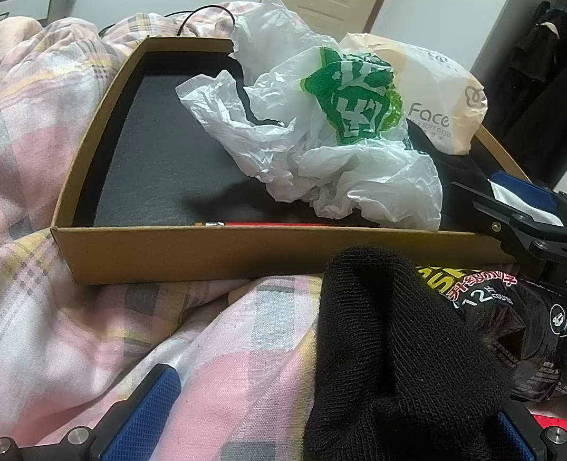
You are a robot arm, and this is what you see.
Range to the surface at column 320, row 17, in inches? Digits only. 79.9
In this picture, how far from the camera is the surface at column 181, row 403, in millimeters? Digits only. 80
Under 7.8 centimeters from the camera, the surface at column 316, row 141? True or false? False
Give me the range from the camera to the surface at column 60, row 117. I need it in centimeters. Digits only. 12.5
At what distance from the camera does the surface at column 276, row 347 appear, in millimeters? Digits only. 89
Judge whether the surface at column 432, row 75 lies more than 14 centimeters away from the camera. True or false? True
